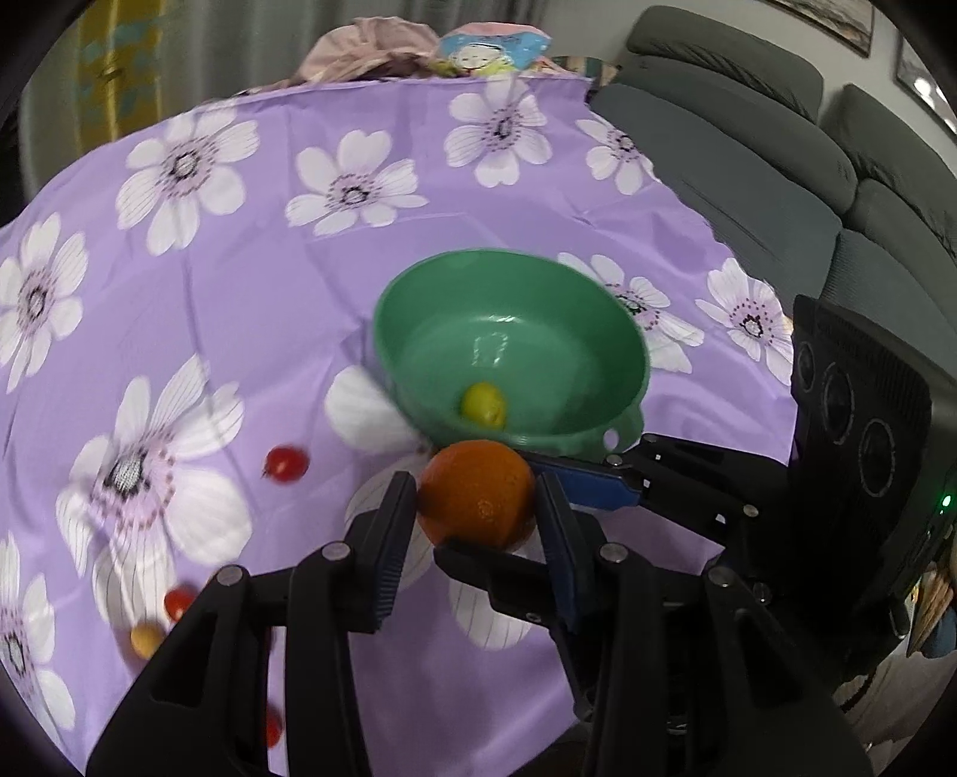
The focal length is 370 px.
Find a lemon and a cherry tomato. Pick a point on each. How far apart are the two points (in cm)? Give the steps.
Lemon: at (483, 403), depth ≈ 26.4 cm
Cherry tomato: at (287, 462), depth ≈ 22.7 cm
Gap across the image ≈ 14.2 cm
Depth gap = 26.4 − 22.7 = 3.7 cm
Straight-line distance = √(gap across the image² + depth gap²) = √(14.2² + 3.7²) = 14.7 cm
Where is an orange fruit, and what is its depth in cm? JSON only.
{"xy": [477, 486], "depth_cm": 11.4}
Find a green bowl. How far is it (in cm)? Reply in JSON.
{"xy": [520, 322], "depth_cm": 35.7}
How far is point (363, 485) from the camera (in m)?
0.24
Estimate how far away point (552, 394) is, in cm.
32.1
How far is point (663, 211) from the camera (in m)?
0.56
